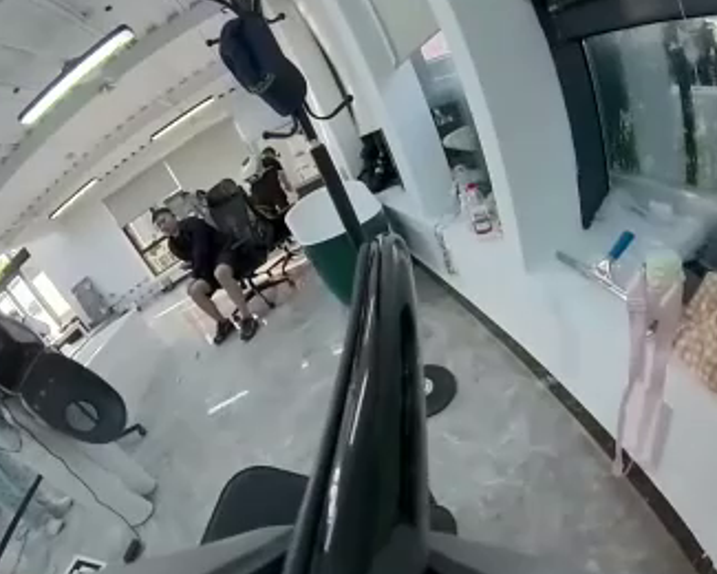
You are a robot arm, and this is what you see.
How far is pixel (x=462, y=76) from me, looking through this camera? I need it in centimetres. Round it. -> 83 centimetres.
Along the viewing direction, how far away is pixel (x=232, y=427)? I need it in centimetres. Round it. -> It's roughly 162 centimetres from the lens.
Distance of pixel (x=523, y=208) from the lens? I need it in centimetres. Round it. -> About 90 centimetres.
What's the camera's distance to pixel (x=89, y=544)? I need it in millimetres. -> Roughly 1153 millimetres from the viewpoint.
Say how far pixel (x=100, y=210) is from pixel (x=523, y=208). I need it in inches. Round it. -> That's roughly 237 inches.
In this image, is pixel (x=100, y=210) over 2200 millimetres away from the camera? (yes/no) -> yes
